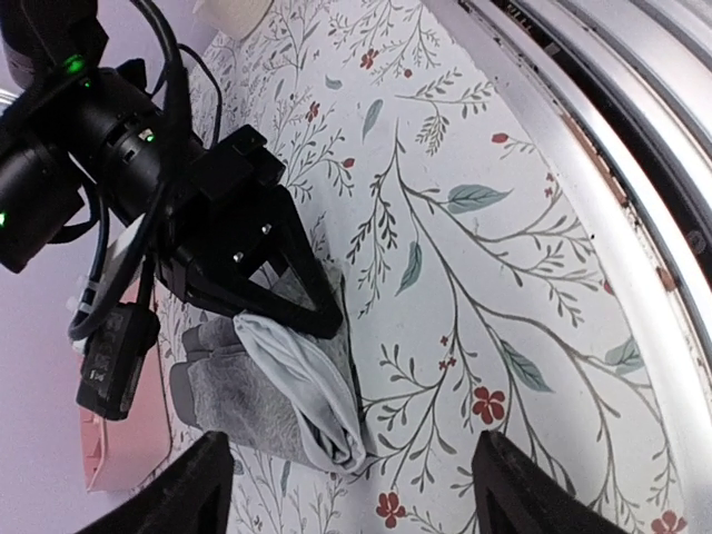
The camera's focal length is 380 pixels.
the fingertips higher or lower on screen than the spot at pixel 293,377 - Lower
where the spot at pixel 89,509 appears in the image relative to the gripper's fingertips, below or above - Below
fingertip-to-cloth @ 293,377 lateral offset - Left: 3.0 centimetres
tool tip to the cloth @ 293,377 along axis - 7.4 centimetres
